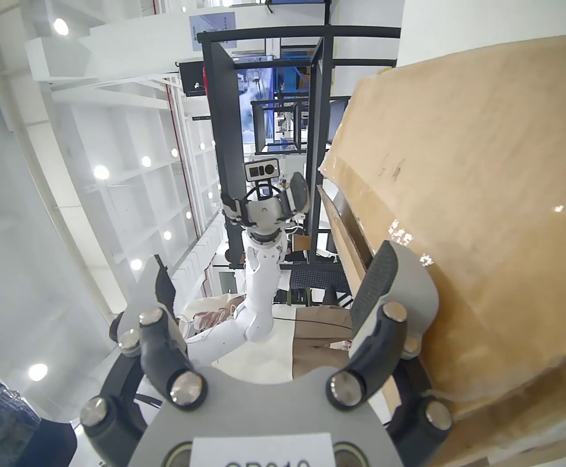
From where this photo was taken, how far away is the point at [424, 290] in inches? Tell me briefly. About 2.9 in.
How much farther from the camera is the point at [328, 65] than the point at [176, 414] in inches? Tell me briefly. About 19.5 in.
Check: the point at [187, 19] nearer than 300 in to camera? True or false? true
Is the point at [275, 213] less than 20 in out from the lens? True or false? true
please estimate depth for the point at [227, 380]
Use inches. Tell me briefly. Close to 2.4 in.
